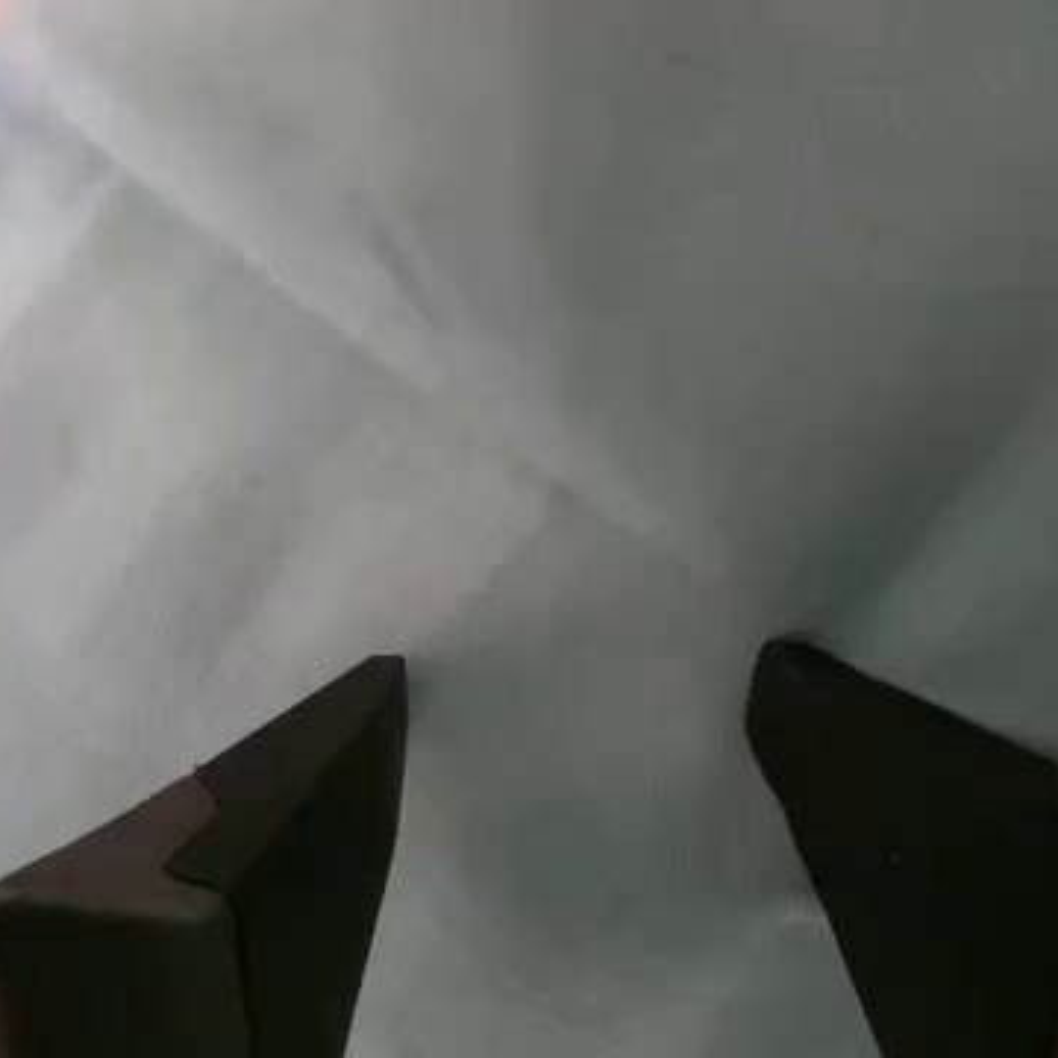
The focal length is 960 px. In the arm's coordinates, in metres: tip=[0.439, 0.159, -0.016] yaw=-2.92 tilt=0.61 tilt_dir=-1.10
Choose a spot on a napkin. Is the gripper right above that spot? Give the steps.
Napkin: at (680, 351)
Where the gripper would land: (598, 705)
Error right in the picture ~ 0.011 m
Error up in the picture ~ 0.036 m
Picture right, in the arm's axes = (cos(yaw), sin(yaw)) = (cos(-2.92), sin(-2.92)) = (-0.976, -0.220)
Picture up, in the arm's axes = (-sin(yaw), cos(yaw)) = (0.220, -0.976)
Move = error right * picture right + error up * picture up = 0.011 * (-0.976, -0.220) + 0.036 * (0.220, -0.976) = (-0.003, -0.038) m
Target = tip + move = (0.439, 0.159) + (-0.003, -0.038) = (0.436, 0.121) m
Distance to move = sqrt((-0.003)**2 + (-0.038)**2) = 0.038 m
Lined up (within 0.02 m)? 0.038 >= 0.02, so no
